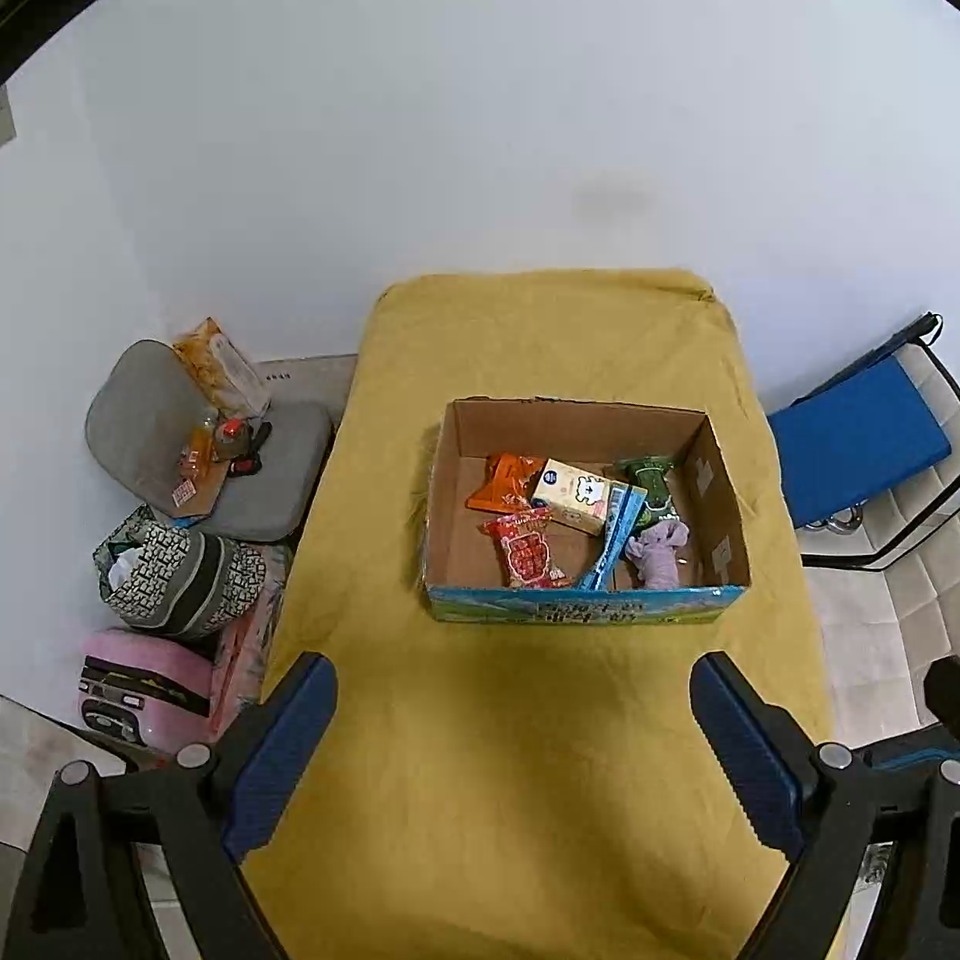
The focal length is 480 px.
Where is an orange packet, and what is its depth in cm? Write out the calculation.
Location: (504, 491)
Edges: (492, 513), (515, 455)
Size in pixels = sqrt((515 - 492)^2 + (513 - 455)^2) = 62 px
Actual size ≈ 7.8 cm
Distance = focal length * actual size / size in pixels = 480 * 7.8 / 62 = 60.4 cm
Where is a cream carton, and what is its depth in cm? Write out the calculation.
Location: (578, 495)
Edges: (537, 482), (608, 511)
Size in pixels = sqrt((608 - 537)^2 + (511 - 482)^2) = 77 px
Actual size ≈ 9.2 cm
Distance = focal length * actual size / size in pixels = 480 * 9.2 / 77 = 57.4 cm
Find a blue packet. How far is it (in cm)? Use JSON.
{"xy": [613, 542], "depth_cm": 54.5}
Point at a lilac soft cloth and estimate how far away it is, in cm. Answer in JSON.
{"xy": [656, 549], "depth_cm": 52.1}
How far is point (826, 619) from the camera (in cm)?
83.7
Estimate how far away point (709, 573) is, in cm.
54.6
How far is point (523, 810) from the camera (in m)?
0.416
